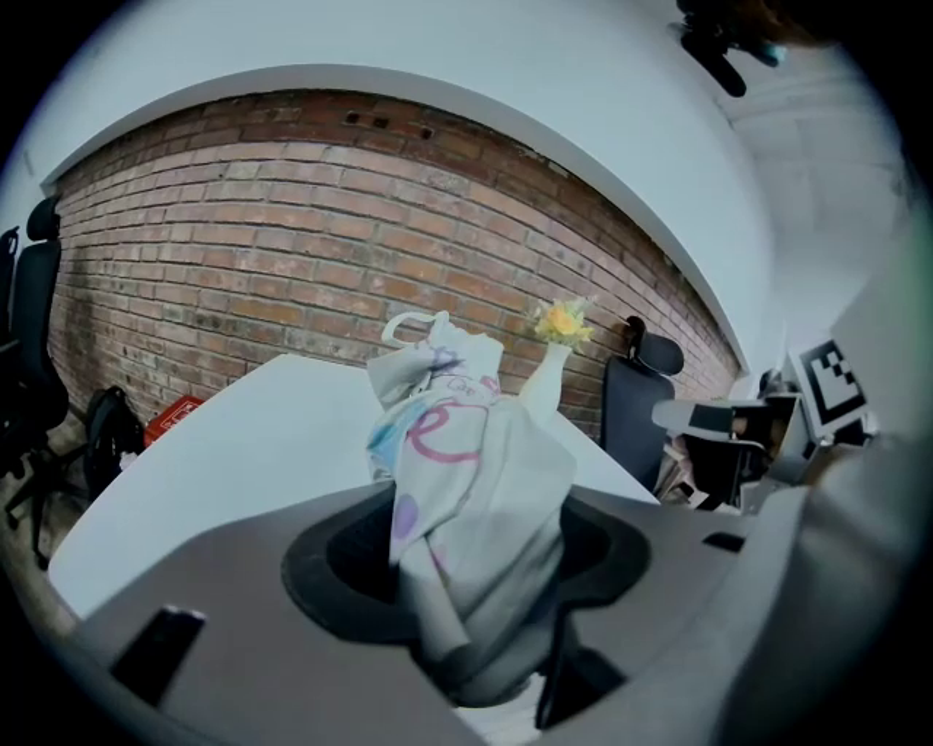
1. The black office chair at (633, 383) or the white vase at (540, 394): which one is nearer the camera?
white vase
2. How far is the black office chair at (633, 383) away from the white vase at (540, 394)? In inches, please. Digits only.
15.5
